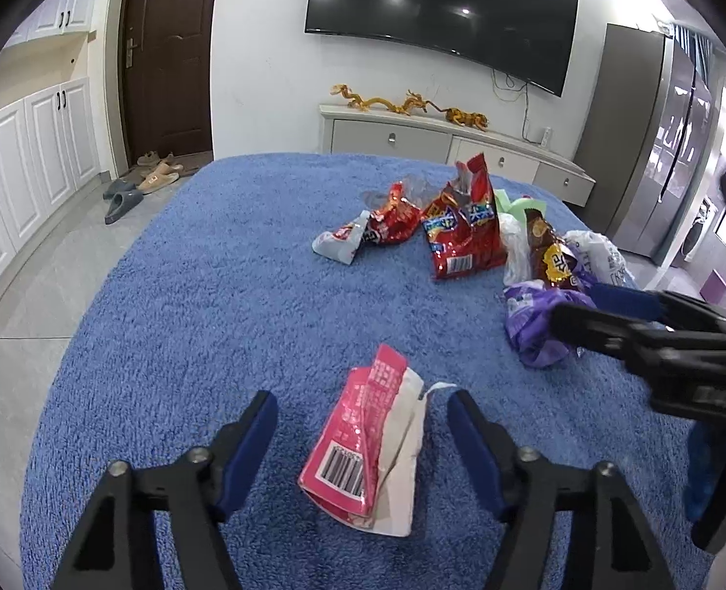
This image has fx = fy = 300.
<question>Estimate the real-world distance between point [602, 187] and point [503, 87].</question>
<answer>95.0 cm.</answer>
<question>what depth is point [336, 495] at</question>
<answer>9.2 cm.</answer>
<question>Is point [441, 118] less than 80 cm from the camera? (yes/no)</question>
<answer>No.</answer>
<question>Need to know the nearer one: point [588, 298] or point [503, 87].</question>
<answer>Point [588, 298].</answer>
<question>Which one is farther, camera-wise: point [602, 187] or point [565, 239]?</question>
<answer>Point [602, 187].</answer>
<question>Guess how far point [434, 394] is from the lens.</question>
<answer>14.6 cm.</answer>
<question>Estimate the real-world distance between point [434, 394] and point [588, 298].</question>
<answer>12.2 cm.</answer>
